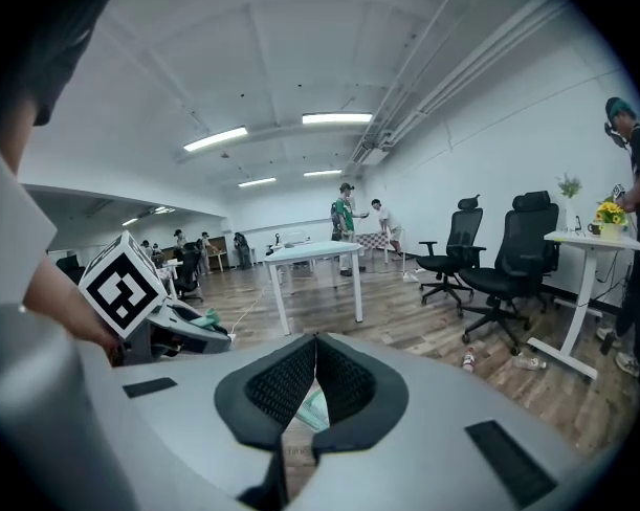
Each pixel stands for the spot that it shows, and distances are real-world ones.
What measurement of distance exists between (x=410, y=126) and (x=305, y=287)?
3.537 meters

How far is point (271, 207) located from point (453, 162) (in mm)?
5286

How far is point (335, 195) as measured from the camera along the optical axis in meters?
5.630

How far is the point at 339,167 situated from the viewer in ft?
16.221

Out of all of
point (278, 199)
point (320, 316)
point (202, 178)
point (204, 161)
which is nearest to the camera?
point (320, 316)

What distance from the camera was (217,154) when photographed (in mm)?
3184

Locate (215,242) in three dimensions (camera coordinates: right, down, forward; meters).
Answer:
(-3.838, -0.481, 5.147)

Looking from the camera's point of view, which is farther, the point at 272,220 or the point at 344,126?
the point at 272,220

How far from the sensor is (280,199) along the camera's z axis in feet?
17.788

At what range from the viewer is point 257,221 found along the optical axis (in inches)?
214.58

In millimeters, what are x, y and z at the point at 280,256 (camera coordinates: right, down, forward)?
(-330, 4, 1283)

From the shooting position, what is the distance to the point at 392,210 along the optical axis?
411.2 centimetres

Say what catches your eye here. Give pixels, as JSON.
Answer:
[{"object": "dustpan", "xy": [312, 408]}]

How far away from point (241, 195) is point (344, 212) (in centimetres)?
436.0

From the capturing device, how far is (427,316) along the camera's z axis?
1.252m

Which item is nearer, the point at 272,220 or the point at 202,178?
the point at 202,178

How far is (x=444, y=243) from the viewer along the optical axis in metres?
2.523

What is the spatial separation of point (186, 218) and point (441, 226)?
24.592 feet
